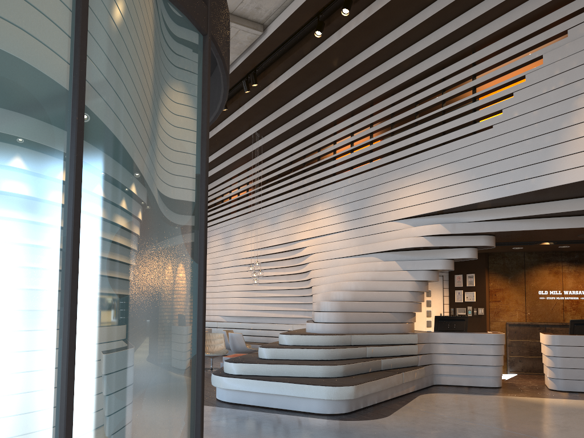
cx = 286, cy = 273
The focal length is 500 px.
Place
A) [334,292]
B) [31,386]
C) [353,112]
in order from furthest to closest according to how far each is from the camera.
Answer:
[353,112] > [334,292] > [31,386]

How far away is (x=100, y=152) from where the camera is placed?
4.91ft

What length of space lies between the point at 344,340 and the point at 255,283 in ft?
14.9

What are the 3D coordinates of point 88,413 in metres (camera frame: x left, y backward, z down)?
(0.56, -1.43, 0.40)

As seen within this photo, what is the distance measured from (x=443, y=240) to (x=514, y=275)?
10.6 feet

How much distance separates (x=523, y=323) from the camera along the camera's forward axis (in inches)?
409

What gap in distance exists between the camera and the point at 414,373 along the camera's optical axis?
7866mm

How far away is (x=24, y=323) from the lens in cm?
130

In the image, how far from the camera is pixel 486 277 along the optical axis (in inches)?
419

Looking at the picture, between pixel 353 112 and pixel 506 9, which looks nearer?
pixel 506 9

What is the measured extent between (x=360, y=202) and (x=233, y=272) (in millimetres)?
5807

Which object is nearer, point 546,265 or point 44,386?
point 44,386

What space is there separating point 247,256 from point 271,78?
5.11 metres

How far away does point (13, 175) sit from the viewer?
1.30 m

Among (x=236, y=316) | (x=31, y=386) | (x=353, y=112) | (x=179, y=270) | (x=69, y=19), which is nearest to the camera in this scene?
(x=31, y=386)

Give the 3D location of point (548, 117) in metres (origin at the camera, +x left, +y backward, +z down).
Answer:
(-3.40, -6.50, -2.02)

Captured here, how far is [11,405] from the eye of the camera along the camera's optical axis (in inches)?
49.9

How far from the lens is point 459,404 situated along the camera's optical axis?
6.94 m

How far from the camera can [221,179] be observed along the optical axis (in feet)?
51.6

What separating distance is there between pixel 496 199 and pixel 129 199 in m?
6.70

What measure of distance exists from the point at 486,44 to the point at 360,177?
316cm

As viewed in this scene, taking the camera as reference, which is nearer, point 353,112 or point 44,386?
point 44,386

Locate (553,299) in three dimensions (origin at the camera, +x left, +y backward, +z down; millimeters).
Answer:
(-5473, -10295, 538)
